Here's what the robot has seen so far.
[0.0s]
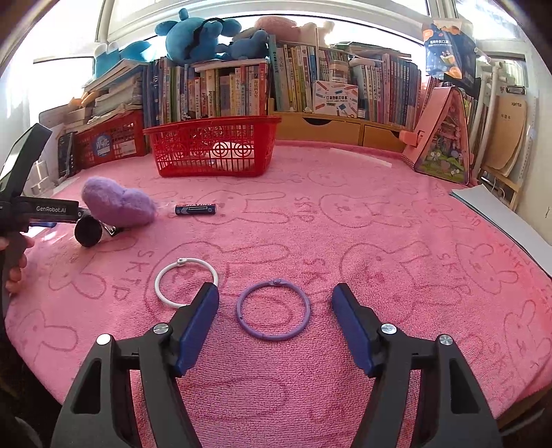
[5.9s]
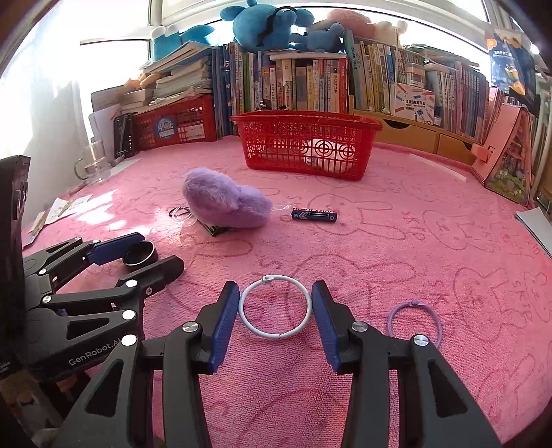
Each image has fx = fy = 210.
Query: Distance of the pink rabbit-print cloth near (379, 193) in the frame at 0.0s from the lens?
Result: Approx. 26.5 centimetres
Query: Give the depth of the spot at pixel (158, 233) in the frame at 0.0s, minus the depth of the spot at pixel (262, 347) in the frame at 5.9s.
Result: 7.1 centimetres
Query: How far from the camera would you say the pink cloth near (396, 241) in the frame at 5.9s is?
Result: Approx. 17.2 centimetres
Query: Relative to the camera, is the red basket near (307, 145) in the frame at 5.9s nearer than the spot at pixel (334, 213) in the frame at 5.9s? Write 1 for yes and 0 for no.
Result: 0
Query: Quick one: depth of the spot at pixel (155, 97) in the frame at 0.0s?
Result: Approx. 43.5 centimetres
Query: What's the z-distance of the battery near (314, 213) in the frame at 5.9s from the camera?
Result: Approx. 19.4 centimetres
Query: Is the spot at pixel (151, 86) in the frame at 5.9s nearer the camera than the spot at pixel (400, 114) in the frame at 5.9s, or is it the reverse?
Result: The spot at pixel (400, 114) in the frame at 5.9s
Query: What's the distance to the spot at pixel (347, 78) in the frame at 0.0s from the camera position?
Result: Approx. 43.5 centimetres
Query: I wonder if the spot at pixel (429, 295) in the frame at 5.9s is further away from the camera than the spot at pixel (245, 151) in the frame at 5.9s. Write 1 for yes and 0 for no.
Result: 0
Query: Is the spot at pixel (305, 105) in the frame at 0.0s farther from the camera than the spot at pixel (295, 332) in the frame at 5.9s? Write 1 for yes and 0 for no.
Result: 1
